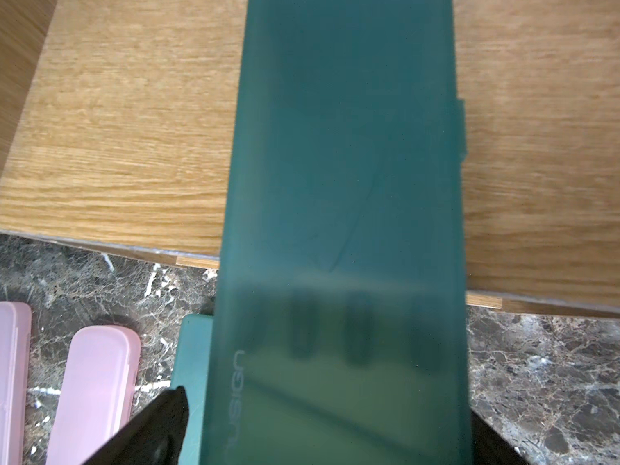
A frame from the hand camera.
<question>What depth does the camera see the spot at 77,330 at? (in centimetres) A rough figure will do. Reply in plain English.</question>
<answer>Estimated at 32 cm.</answer>
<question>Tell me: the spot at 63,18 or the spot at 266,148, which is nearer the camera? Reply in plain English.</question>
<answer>The closer one is the spot at 266,148.</answer>
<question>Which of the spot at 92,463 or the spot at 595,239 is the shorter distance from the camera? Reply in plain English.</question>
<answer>The spot at 92,463 is closer to the camera.</answer>
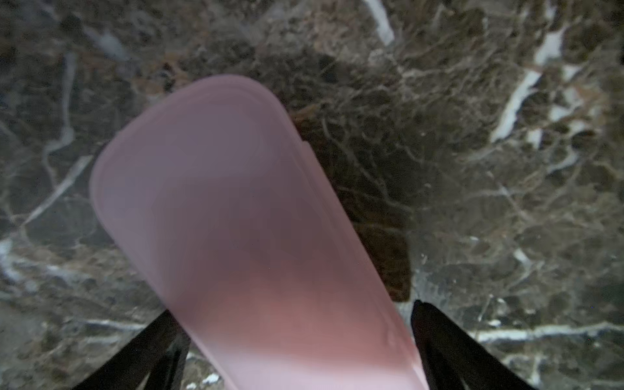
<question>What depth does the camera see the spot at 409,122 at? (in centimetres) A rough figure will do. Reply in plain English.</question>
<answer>Estimated at 8 cm.</answer>
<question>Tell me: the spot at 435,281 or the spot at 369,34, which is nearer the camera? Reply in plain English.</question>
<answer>The closer one is the spot at 369,34.</answer>
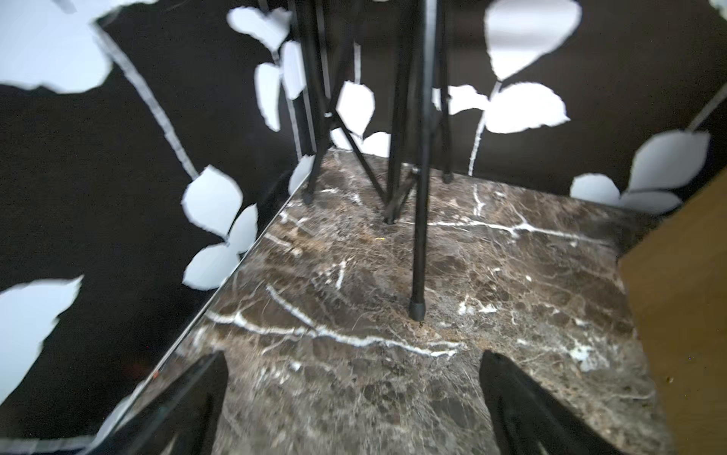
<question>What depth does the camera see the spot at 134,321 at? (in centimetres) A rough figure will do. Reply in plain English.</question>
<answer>Estimated at 27 cm.</answer>
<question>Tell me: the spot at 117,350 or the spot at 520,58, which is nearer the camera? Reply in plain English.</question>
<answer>The closer one is the spot at 117,350.</answer>
